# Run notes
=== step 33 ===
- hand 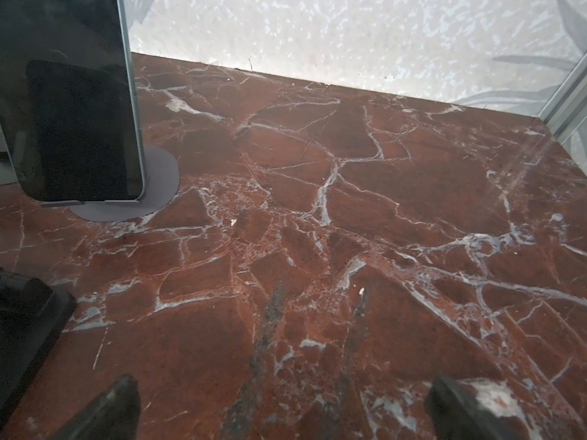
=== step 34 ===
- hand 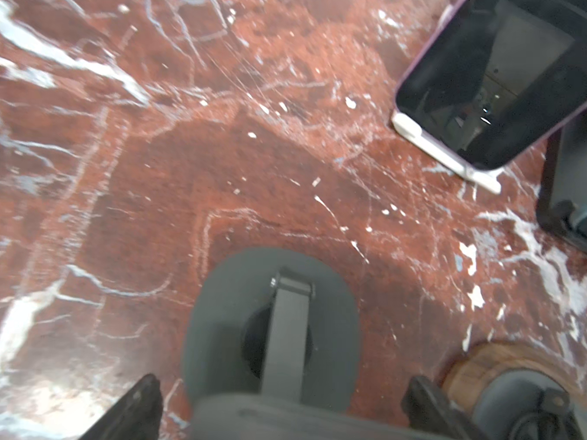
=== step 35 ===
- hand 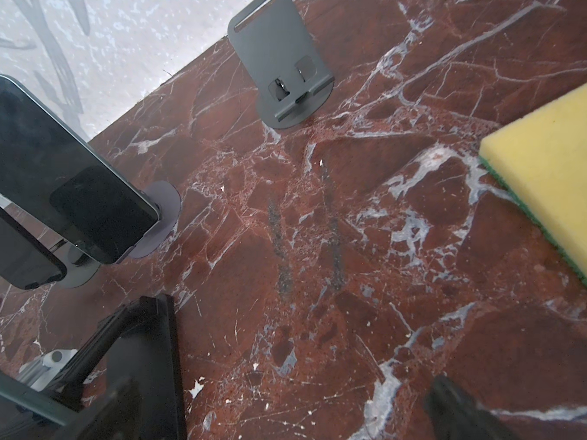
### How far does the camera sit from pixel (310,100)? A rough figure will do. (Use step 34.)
17cm

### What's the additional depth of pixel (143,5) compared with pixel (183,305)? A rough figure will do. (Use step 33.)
20cm

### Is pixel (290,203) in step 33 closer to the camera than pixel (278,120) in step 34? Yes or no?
No

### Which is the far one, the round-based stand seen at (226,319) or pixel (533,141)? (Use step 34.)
Pixel (533,141)

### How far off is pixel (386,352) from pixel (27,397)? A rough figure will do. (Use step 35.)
19cm

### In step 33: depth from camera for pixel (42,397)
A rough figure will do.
14cm

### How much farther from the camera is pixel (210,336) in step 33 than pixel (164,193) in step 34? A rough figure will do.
2cm

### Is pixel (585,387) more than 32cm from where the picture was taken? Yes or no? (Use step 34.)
No

